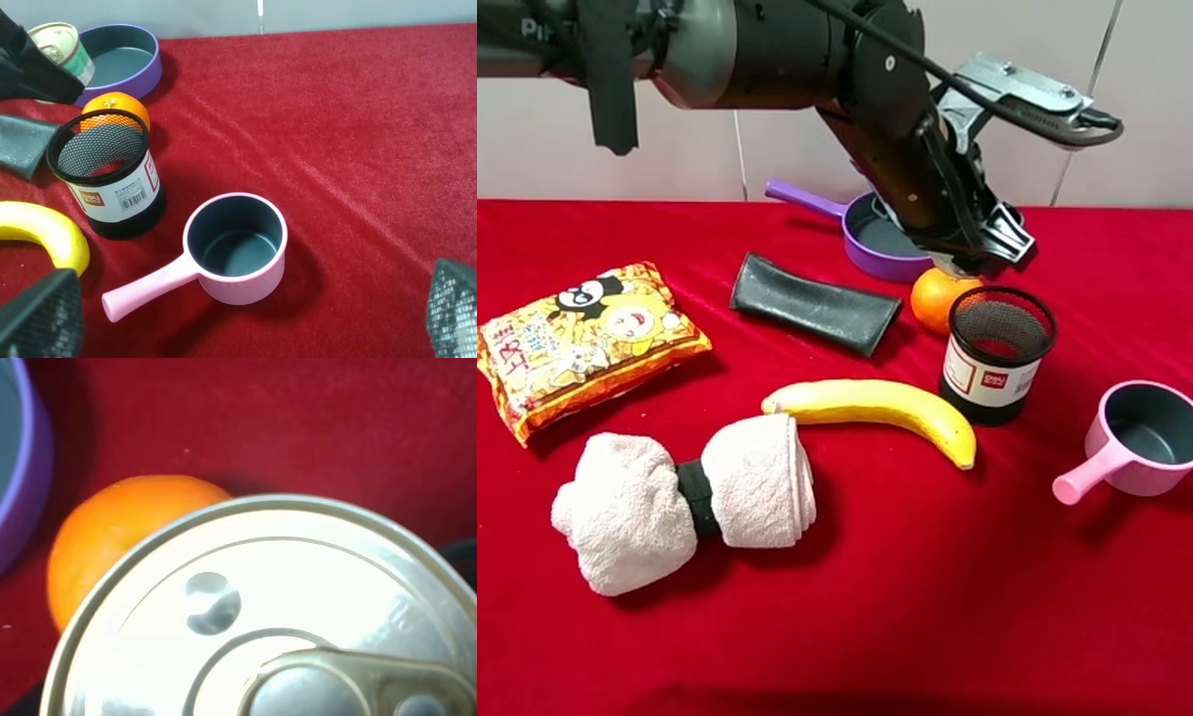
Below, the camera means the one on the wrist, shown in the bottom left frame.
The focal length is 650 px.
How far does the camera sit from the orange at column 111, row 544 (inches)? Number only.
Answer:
8.2
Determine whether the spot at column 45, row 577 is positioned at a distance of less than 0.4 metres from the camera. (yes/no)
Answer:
yes
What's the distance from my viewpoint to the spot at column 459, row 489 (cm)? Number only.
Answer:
26.3
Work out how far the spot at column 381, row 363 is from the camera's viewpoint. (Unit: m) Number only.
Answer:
0.275
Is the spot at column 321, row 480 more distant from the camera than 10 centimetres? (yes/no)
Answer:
yes
